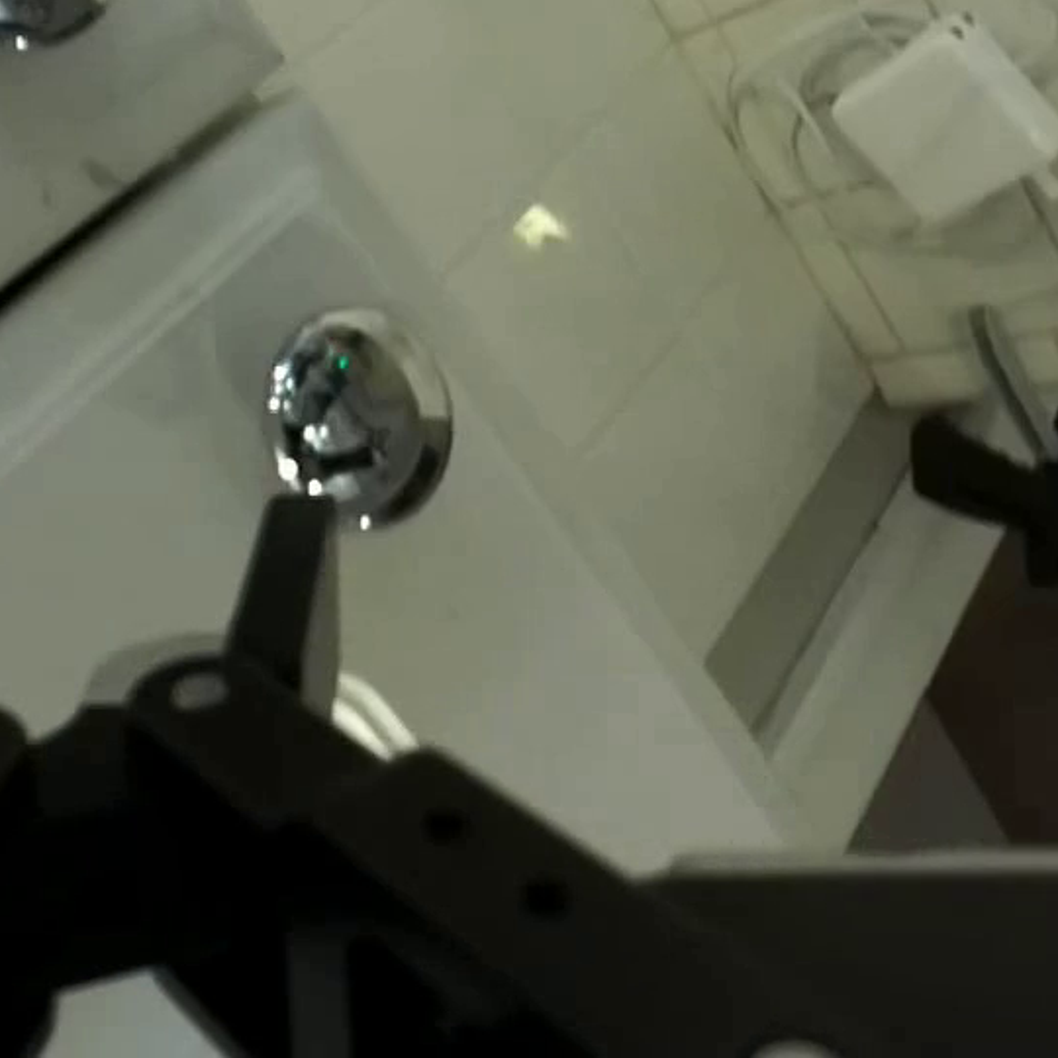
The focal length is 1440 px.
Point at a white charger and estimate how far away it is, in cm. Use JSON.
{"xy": [951, 130], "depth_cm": 66.2}
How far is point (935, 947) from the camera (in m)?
0.089
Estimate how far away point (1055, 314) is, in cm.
73.5
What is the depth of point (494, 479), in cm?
23.4
